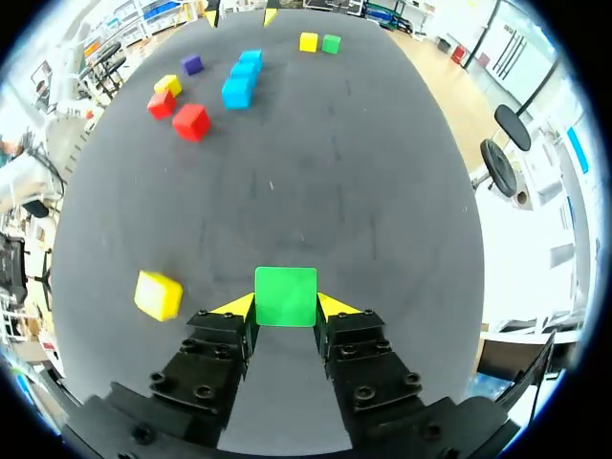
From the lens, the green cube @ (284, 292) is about 8.6 cm away.
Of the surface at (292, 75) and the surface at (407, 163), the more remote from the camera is the surface at (292, 75).
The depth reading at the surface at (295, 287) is 8.7 cm.
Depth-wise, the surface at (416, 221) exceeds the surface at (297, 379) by 4.4 cm.
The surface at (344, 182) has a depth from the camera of 19.3 cm.
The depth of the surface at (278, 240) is 17.6 cm.
